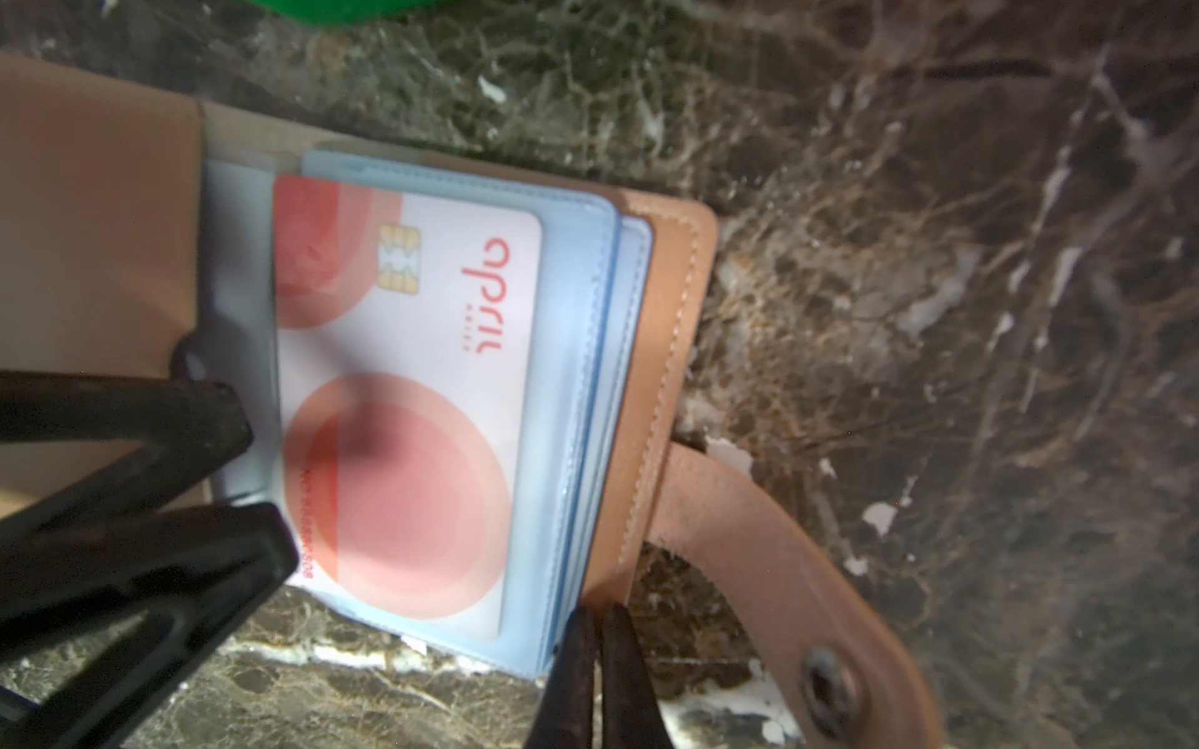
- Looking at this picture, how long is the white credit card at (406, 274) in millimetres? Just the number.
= 81
